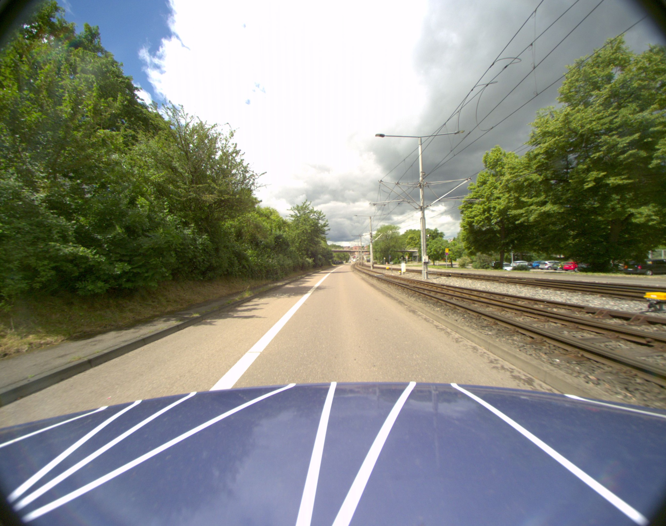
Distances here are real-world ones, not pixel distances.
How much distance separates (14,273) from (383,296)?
35.6 ft

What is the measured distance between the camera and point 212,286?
11.8 m

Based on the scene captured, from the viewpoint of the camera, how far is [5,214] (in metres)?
4.72

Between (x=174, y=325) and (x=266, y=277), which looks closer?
(x=174, y=325)

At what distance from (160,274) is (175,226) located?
3574mm

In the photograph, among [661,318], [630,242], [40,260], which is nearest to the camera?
[40,260]

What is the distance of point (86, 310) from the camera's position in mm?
6048

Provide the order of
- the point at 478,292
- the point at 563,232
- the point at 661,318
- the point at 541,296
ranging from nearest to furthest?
the point at 661,318 < the point at 541,296 < the point at 478,292 < the point at 563,232

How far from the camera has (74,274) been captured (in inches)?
226

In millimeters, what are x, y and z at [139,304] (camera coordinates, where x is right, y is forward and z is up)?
(-6171, 7422, -1226)

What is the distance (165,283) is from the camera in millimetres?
7923

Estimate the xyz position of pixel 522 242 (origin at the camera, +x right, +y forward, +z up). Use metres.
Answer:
(20.32, 25.28, 2.54)

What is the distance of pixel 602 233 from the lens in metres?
19.1

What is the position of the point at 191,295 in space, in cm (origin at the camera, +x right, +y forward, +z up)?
(-598, 980, -125)

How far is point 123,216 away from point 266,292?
7.40 meters

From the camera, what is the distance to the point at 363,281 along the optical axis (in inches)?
790

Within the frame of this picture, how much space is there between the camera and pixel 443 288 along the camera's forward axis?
12.4m

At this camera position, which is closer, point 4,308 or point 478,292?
point 4,308

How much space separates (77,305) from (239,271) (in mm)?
8862

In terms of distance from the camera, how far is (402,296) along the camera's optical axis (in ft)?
33.5

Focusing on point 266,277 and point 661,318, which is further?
point 266,277

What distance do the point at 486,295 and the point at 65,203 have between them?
44.9 feet

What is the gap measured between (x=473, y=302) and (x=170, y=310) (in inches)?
415
